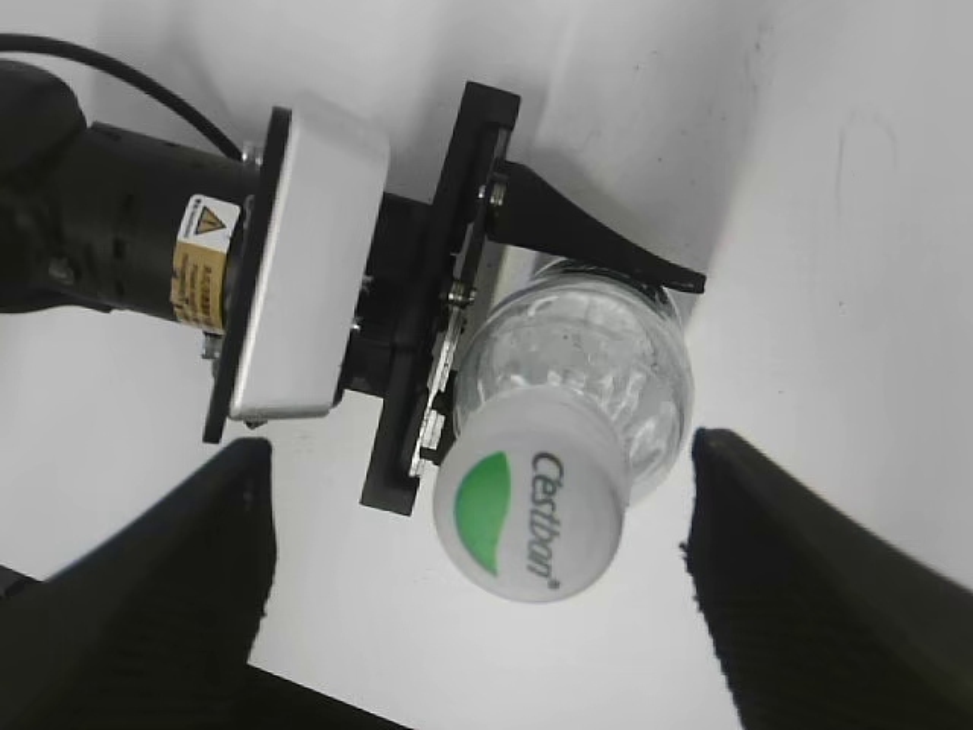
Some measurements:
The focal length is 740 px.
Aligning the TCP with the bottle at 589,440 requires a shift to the right.
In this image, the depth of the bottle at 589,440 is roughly 5 in.
